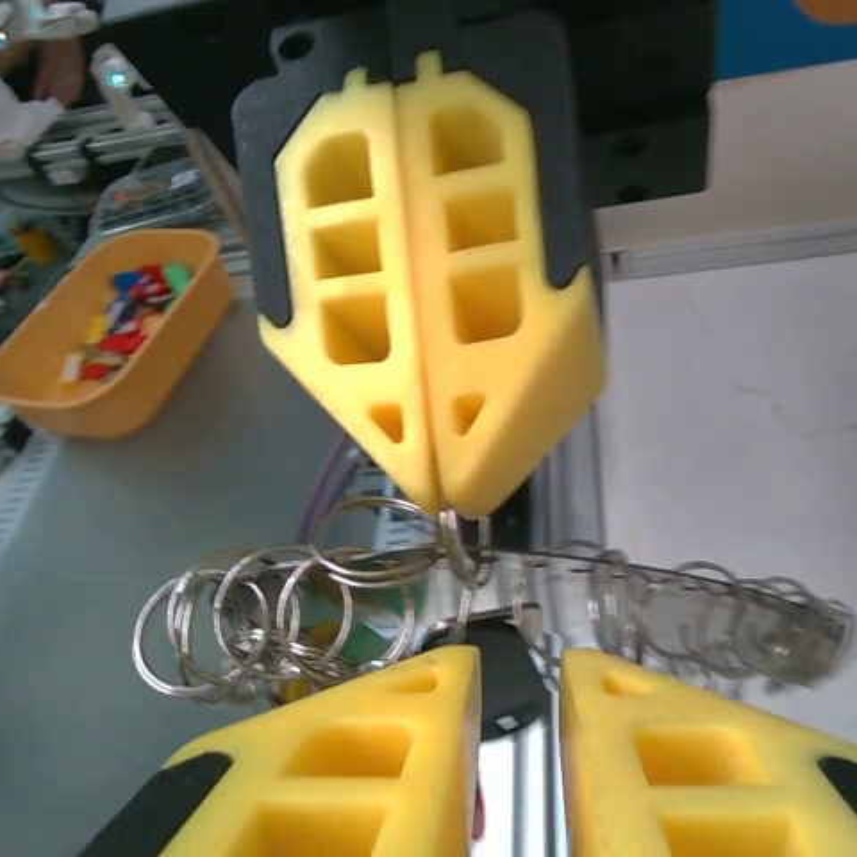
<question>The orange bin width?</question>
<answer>248 millimetres</answer>
